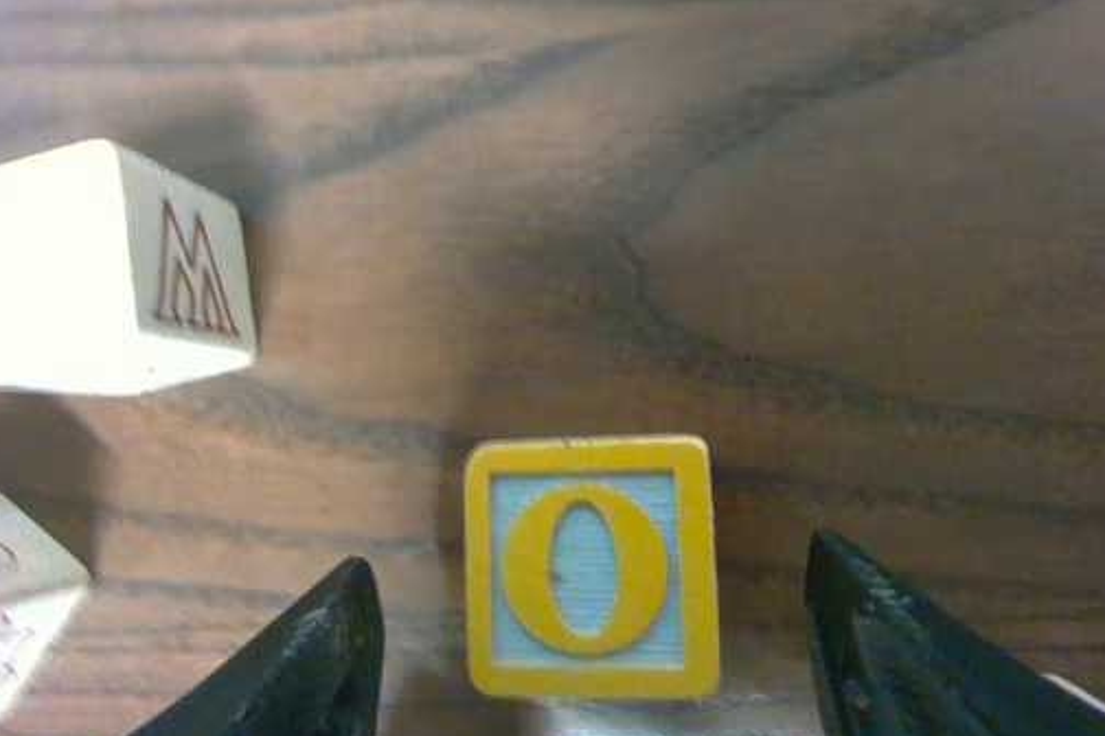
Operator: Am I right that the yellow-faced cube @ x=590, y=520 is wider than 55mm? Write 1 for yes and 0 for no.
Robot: 0
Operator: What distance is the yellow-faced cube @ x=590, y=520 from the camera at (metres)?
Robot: ~0.083m
